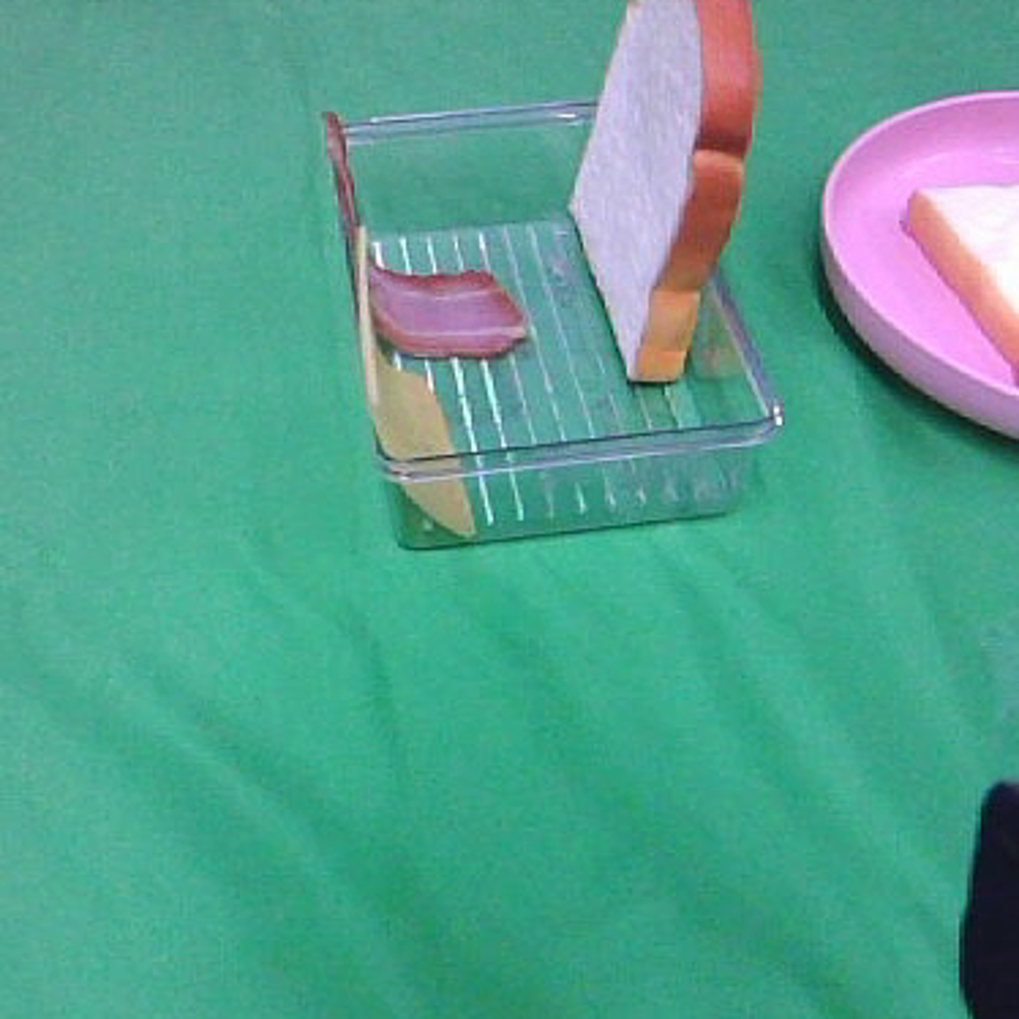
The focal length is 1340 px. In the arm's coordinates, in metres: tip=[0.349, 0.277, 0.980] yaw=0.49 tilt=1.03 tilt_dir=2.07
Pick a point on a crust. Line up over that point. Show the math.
Crust: at (720, 4)
Where the gripper would land: below the image
Error right in the image ≈ 0.088 m
Error up in the image ≈ 0.351 m
Image right, in the arm's axes = (cos(yaw), sin(yaw)) = (cos(0.49), sin(0.49)) = (0.882, 0.471)
Image up, in the arm's axes = (-sin(yaw), cos(yaw)) = (-0.471, 0.882)
Move = error right · image right + error up · image up = 0.088 · (0.882, 0.471) + 0.351 · (-0.471, 0.882) = (-0.088, 0.351) m
Goal = tip + move = (0.349, 0.277) + (-0.088, 0.351) = (0.261, 0.628) m
Distance to move = √((-0.088)² + 0.351²) = 0.362 m
Lined up already (within 0.02 m)? 0.362 ≥ 0.02, so no
